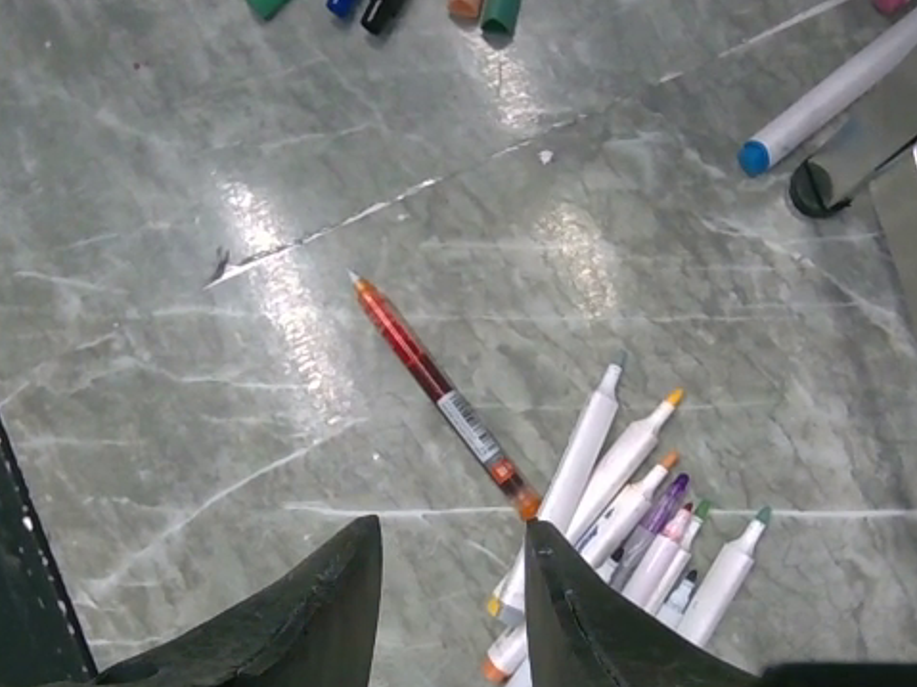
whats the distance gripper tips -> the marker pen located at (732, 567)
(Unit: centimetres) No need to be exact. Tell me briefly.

Something like 17 centimeters.

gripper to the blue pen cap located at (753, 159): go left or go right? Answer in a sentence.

I'm going with right.

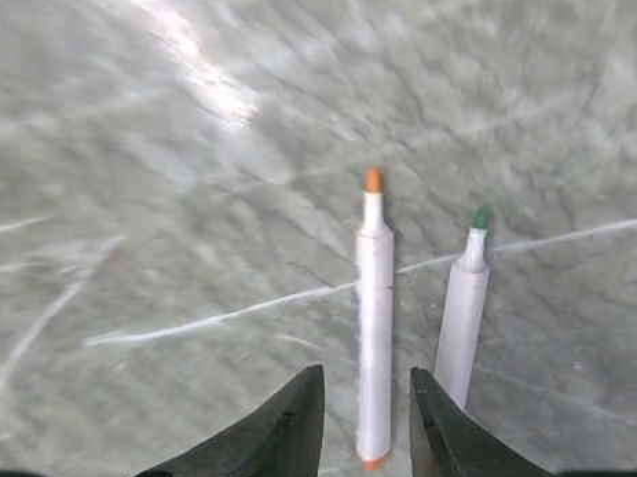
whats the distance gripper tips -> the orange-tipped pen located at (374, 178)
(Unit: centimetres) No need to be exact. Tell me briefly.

Something like 7 centimeters.

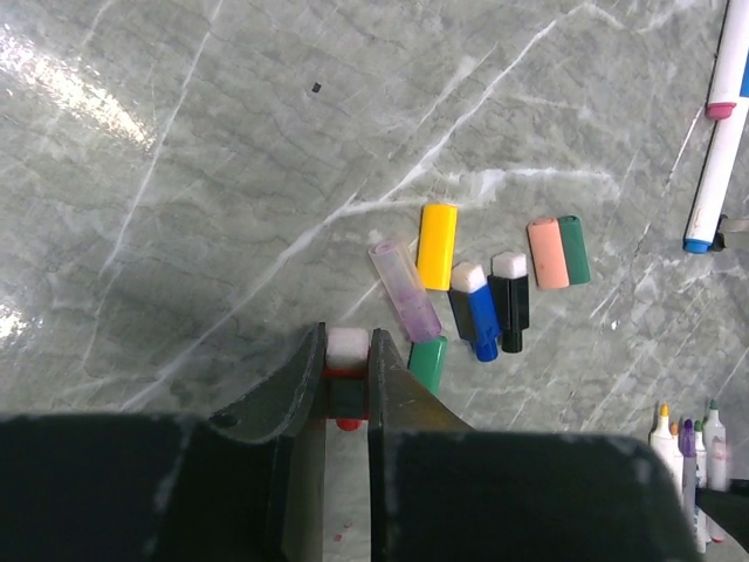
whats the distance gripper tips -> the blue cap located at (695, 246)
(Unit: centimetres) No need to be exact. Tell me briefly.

Something like 23 centimeters.

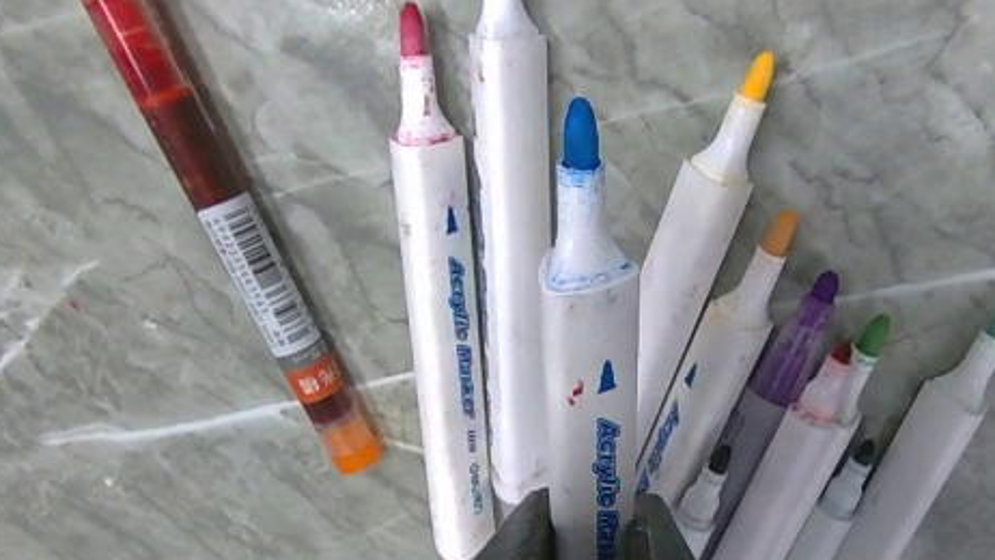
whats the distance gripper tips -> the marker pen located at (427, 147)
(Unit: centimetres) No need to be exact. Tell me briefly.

Something like 7 centimeters.

